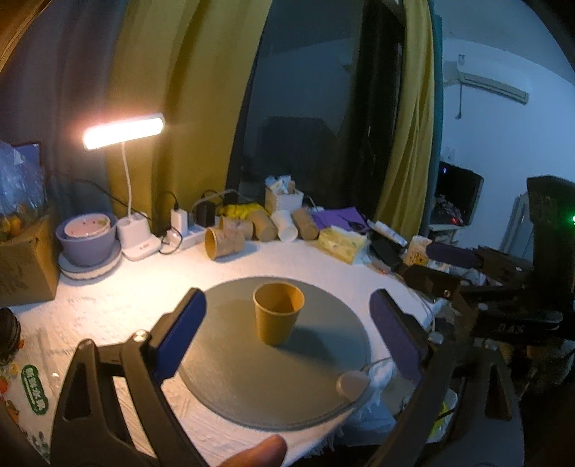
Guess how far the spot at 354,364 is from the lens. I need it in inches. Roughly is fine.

about 11in

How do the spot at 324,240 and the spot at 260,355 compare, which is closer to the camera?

the spot at 260,355

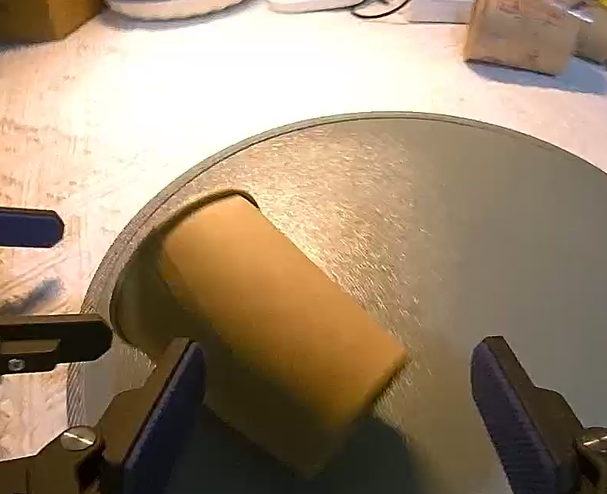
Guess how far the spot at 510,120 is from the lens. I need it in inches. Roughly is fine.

about 12in

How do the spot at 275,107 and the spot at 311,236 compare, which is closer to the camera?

the spot at 311,236

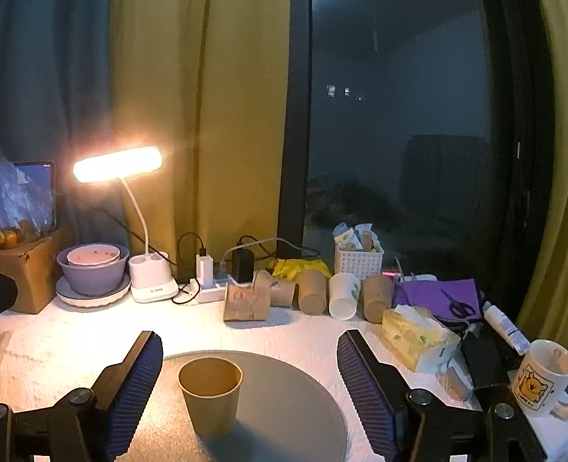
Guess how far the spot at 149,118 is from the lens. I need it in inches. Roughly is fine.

about 21in

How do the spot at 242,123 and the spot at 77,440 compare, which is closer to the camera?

the spot at 77,440

